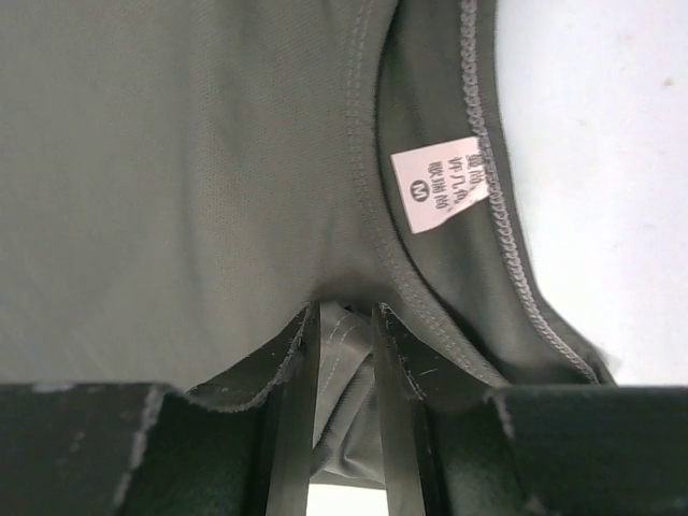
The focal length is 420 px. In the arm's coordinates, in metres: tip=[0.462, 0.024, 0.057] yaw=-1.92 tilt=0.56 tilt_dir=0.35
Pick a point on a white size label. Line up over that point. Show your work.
White size label: at (435, 183)
Where the gripper would land: (378, 263)
Error right in the image ≈ 0.025 m
Error up in the image ≈ 0.043 m
Image right, in the arm's axes = (cos(yaw), sin(yaw)) = (cos(-1.92), sin(-1.92)) = (-0.342, -0.940)
Image up, in the arm's axes = (-sin(yaw), cos(yaw)) = (0.940, -0.342)
Move = error right × image right + error up × image up = 0.025 × (-0.342, -0.940) + 0.043 × (0.940, -0.342) = (0.032, -0.038) m
Target = tip + move = (0.462, 0.024) + (0.032, -0.038) = (0.494, -0.014) m
Length of the move = √(0.032² + (-0.038)²) = 0.050 m
Lined up before the move (within 0.02 m)? 0.050 ≥ 0.02, so no
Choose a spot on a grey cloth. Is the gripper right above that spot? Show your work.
Grey cloth: at (172, 183)
Where the gripper would land: (378, 263)
Error right in the image ≈ -0.102 m
Error up in the image ≈ 0.026 m
Image right, in the arm's axes = (cos(yaw), sin(yaw)) = (cos(-1.92), sin(-1.92)) = (-0.342, -0.940)
Image up, in the arm's axes = (-sin(yaw), cos(yaw)) = (0.940, -0.342)
Move = error right × image right + error up × image up = -0.102 × (-0.342, -0.940) + 0.026 × (0.940, -0.342) = (0.059, 0.087) m
Target = tip + move = (0.462, 0.024) + (0.059, 0.087) = (0.521, 0.111) m
Length of the move = √(0.059² + 0.087²) = 0.105 m
Lined up (within 0.02 m)? 0.105 ≥ 0.02, so no
